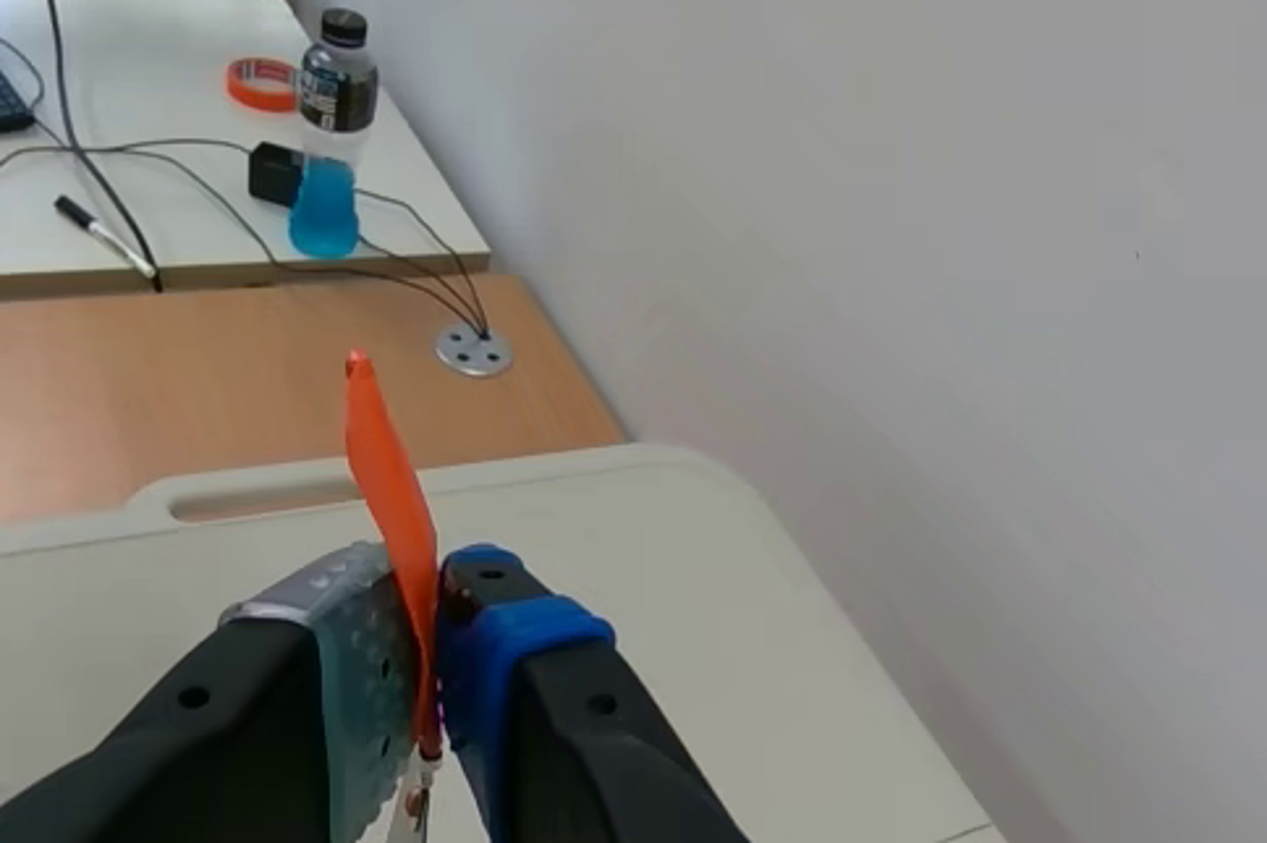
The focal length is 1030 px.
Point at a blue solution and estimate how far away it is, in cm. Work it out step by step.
Location: (323, 213)
Endpoints: (324, 161), (324, 257)
Apparent span = 257 - 161 = 96 px
Actual span ~ 9.0 cm
Depth = focal length * actual span / apparent span = 1030 * 9.0 / 96 = 96.6 cm
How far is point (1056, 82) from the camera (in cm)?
53.0
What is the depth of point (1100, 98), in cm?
51.1
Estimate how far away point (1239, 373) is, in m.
0.479
